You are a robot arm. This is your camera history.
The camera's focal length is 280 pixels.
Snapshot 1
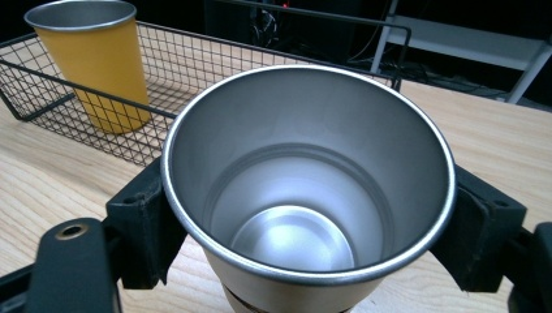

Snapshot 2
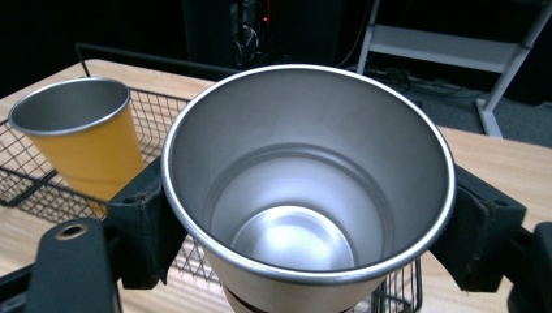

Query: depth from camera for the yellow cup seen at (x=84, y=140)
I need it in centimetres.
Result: Roughly 20.9 centimetres from the viewpoint.
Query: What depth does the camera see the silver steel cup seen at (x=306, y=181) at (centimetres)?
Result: 11.8 centimetres, roughly.
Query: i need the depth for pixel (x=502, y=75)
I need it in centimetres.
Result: Approximately 143.5 centimetres.
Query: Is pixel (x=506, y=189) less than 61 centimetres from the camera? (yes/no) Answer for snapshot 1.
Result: yes
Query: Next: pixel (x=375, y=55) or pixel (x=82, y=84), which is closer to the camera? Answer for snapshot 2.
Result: Pixel (x=82, y=84) is closer.
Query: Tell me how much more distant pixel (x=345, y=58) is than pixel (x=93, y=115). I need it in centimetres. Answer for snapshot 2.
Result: I'd say 164.5 centimetres.
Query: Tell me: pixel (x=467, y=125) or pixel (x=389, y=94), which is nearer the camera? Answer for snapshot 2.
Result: Pixel (x=389, y=94) is nearer.
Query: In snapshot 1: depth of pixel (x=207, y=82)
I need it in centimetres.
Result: Roughly 38.9 centimetres.
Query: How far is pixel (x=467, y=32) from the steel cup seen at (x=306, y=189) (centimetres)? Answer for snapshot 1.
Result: 173.4 centimetres or so.
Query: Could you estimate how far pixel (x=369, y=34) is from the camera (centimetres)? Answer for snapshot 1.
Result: It's about 185.0 centimetres away.
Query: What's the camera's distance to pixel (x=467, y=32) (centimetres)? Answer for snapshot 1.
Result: Roughly 141.8 centimetres from the viewpoint.
